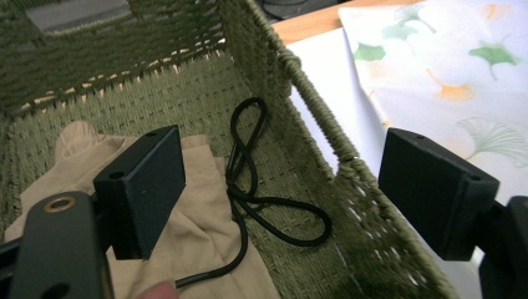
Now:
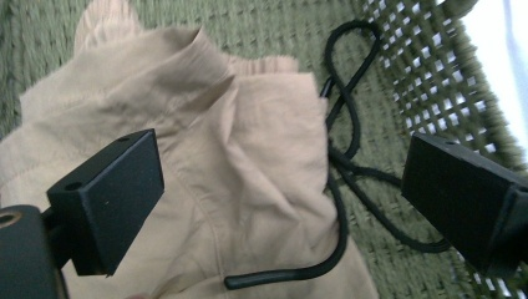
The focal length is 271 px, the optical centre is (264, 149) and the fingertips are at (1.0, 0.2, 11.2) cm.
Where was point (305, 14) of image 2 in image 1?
[216, 100]
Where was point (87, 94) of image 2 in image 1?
[65, 185]
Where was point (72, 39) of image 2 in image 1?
[54, 148]
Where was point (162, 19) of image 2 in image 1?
[116, 122]
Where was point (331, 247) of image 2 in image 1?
[237, 252]
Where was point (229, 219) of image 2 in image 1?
[170, 249]
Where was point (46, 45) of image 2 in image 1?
[35, 155]
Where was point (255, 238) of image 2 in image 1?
[185, 257]
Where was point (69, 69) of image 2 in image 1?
[52, 172]
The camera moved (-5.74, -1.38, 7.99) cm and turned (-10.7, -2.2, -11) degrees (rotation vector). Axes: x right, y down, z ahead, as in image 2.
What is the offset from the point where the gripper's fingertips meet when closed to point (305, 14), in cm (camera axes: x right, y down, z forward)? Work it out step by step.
In image 1: (216, 100)
Lens distortion: small
Without the rotation = (216, 100) rotated by (10.7, 2.2, 11) degrees = (240, 38)
Disparity in x = 240 − 305 = -65 px
Pixels from centre = 240 − 264 = -24 px
Depth = (focal length × move right − pixels from centre × move ahead) ÷ disparity = (271 × (-5.74) − (-24) × 7.99) ÷ (-65) = (-1555.54 − (-191.76)) ÷ (-65) = -1363.78 ÷ (-65) = 21.0 cm
Right of the camera = (x − centre x) × depth ÷ focal length = (305 − 264) × 21.0 ÷ 271 = 3.2 cm
Down from the camera = (y − centre y) × depth ÷ focal length = (14 − 149) × 21.0 ÷ 271 = -10.5 cm
Offset = (right, down, depth) − fingertips = (3.2, -10.5, 21.0) − (1.0, 0.2, 11.2) = (2.2, -10.7, 9.8) cm
Would closing now pinch that exact spot? no
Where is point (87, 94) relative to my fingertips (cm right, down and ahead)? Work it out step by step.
In image 1: (65, 185)
Lens distortion: small
Without the rotation = (65, 185) rotated by (10.7, 2.2, 11) degrees = (81, 97)
Disparity in x = 81 − 87 = -6 px, too small to triangulate
Estimated depth ≈ 11.7 cm
Right of the camera = (x − centre x) × depth ÷ focal length = (87 − 264) × 11.7 ÷ 271 = -7.6 cm
Down from the camera = (y − centre y) × depth ÷ focal length = (94 − 149) × 11.7 ÷ 271 = -2.4 cm
Offset = (right, down, depth) − fingertips = (-7.6, -2.4, 11.7) − (1.0, 0.2, 11.2) = (-8.6, -2.6, 0.5) cm
Would closing now pinch that exact spot? no
